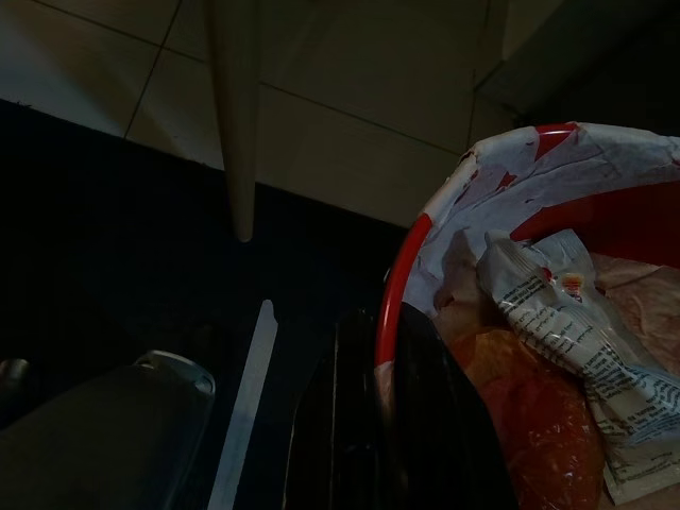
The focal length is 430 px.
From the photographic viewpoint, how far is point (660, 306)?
15.9 cm

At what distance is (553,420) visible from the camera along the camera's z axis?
0.433 feet

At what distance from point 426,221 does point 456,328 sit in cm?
7.0

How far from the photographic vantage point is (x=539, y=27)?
72.9cm

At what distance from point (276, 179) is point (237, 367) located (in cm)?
30.8

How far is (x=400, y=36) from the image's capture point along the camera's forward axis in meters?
0.856

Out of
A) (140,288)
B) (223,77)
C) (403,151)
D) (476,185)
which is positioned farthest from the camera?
(403,151)

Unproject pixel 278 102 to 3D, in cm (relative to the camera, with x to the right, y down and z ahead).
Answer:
(-10.9, -26.4, 76.2)

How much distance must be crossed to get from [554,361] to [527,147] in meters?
0.074

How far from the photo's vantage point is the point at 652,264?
16.6 centimetres

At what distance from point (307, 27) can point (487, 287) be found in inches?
31.84

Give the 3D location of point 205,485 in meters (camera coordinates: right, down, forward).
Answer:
(-0.185, 0.321, 0.588)

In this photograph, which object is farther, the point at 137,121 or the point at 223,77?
the point at 137,121

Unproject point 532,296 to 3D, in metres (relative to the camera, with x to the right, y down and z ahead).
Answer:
(0.063, 0.015, 0.141)

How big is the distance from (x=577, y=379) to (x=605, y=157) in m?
0.069

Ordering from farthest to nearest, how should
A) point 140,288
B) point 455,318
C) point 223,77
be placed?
point 140,288
point 223,77
point 455,318

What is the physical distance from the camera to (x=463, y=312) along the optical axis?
15.2 cm

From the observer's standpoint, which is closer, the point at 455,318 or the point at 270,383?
the point at 455,318

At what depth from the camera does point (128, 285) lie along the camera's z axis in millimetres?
621

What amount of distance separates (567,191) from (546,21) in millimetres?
744

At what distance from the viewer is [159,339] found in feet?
2.017

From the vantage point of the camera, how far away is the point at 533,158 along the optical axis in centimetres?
11.2

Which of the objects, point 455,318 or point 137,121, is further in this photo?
point 137,121
